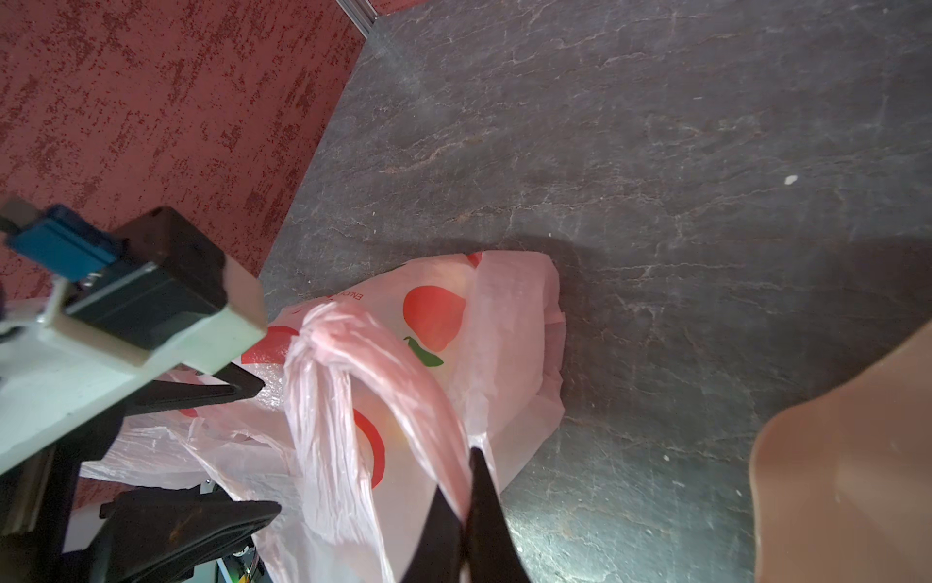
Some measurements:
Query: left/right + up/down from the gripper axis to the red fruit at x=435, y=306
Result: Left 1.8 cm and down 4.8 cm.
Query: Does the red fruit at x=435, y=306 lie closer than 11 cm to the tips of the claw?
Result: No.
